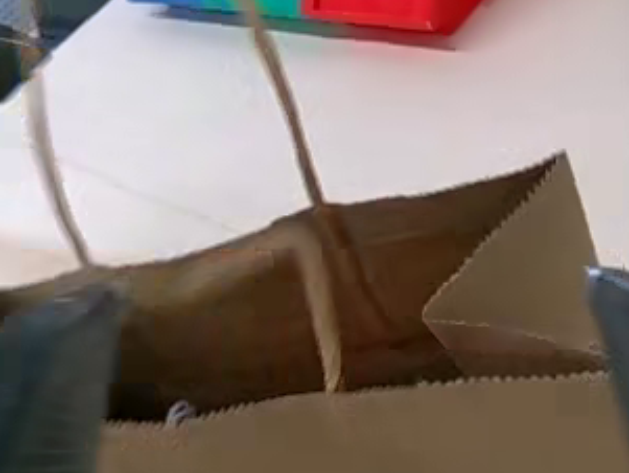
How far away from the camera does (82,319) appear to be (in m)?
0.09

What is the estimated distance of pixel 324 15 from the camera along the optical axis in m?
0.60

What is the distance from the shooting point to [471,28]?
1.815 feet

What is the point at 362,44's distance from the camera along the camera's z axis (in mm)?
591

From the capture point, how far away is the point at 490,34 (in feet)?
1.78

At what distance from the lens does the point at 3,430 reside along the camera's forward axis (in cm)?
6.8

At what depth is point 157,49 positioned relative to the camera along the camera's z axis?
2.369ft

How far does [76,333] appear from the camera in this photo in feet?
0.28
